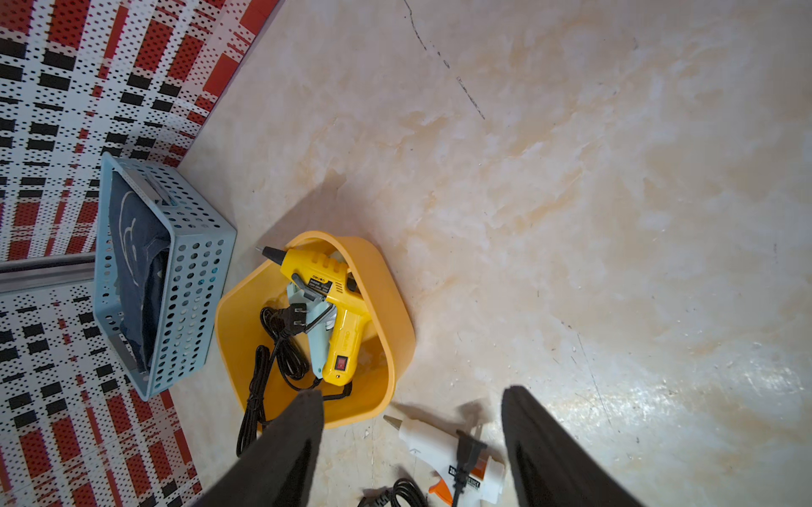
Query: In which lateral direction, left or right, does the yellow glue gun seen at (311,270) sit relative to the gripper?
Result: Should be left.
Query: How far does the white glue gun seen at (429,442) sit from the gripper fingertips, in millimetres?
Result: 226 mm, roughly.
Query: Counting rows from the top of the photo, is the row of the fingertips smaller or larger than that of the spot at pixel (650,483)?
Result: The row number is smaller for the fingertips.
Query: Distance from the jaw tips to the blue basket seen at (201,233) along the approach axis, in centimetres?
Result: 27.4 cm forward.
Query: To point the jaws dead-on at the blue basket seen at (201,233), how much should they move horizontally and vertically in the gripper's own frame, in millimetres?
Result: To line the gripper up with the blue basket seen at (201,233) in its own frame, it should move 270 mm to the left and 59 mm down.
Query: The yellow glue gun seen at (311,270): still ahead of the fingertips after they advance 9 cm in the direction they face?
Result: yes
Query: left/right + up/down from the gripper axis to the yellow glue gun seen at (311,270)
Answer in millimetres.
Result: Shift 91 mm to the left and 46 mm down.
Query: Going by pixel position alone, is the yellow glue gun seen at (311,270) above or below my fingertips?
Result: The yellow glue gun seen at (311,270) appears above the fingertips in the picture.
